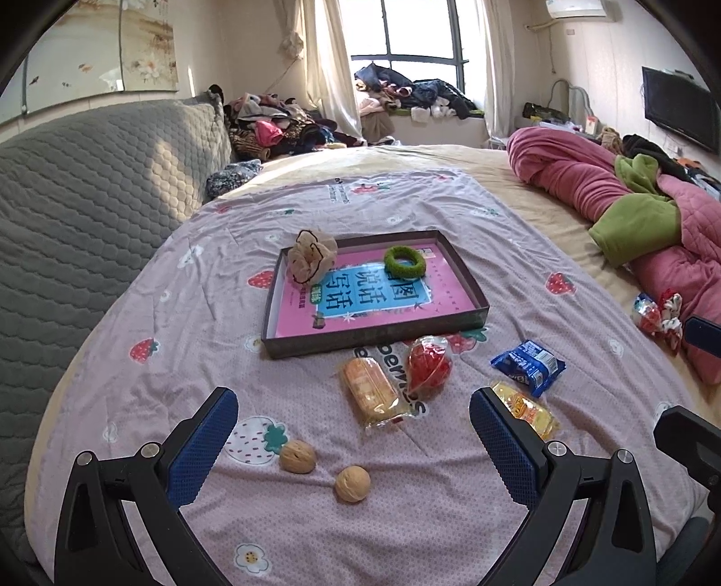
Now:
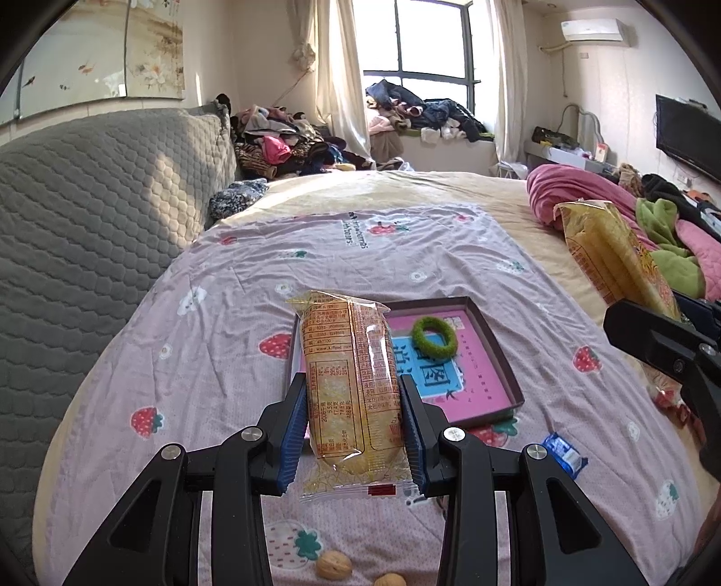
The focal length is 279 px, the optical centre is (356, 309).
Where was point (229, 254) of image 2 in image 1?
[225, 218]
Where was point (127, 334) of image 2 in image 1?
[131, 289]
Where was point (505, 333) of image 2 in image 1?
[475, 260]
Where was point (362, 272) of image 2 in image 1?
[343, 219]
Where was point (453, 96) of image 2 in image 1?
[442, 76]
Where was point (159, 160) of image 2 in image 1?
[158, 144]
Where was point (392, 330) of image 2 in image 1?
[366, 259]
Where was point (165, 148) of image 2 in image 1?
[163, 134]
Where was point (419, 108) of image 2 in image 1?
[408, 89]
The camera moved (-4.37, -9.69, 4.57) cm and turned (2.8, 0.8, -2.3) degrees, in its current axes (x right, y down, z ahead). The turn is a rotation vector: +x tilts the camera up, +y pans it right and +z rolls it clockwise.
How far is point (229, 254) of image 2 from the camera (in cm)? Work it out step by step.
Match in image 1: (225, 218)
Lens distortion: too large to triangulate
Estimated depth ~ 68.1 cm
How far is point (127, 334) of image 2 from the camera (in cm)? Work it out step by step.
Match in image 1: (131, 289)
Lens distortion: too large to triangulate
Estimated depth ~ 43.6 cm
